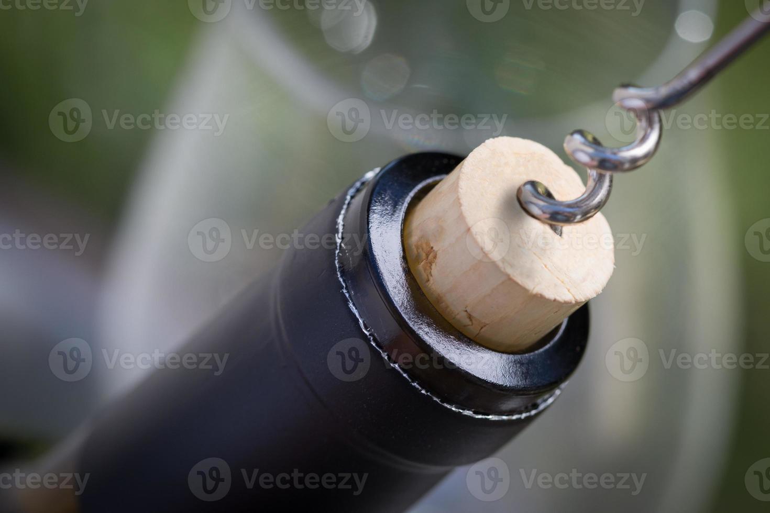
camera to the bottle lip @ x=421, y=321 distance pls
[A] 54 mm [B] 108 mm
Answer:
[B] 108 mm
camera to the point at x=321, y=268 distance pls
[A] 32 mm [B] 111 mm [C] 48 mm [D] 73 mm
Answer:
[B] 111 mm
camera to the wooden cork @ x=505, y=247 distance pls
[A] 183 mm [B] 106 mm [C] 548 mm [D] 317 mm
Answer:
[B] 106 mm
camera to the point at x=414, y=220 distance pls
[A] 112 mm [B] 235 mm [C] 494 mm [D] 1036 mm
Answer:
[A] 112 mm
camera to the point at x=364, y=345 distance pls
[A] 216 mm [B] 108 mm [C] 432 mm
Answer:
[B] 108 mm
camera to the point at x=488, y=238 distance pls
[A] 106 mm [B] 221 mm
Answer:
[A] 106 mm
